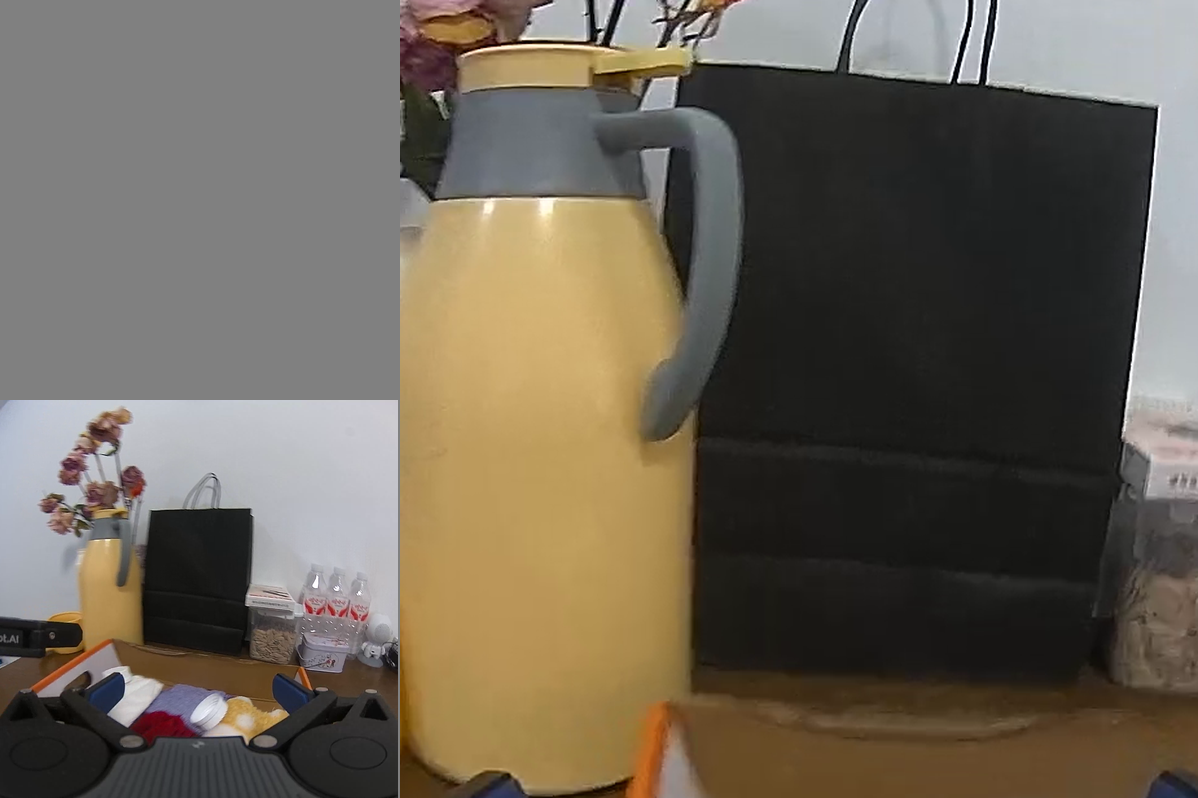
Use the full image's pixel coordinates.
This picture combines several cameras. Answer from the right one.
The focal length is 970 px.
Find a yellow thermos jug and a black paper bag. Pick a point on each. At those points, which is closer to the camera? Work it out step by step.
Yellow thermos jug: at (540, 505), depth ≈ 36.6 cm
Black paper bag: at (923, 376), depth ≈ 50.4 cm
Comparison: 36.6 < 50.4
Closer to the camera: yellow thermos jug
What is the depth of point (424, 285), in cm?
35.1
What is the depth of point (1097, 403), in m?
0.499
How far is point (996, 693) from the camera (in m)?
0.542
